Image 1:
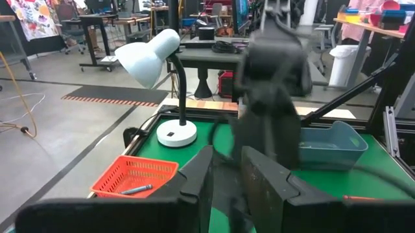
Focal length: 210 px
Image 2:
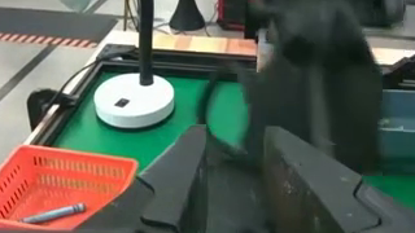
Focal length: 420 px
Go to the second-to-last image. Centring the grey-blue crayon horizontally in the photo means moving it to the right.
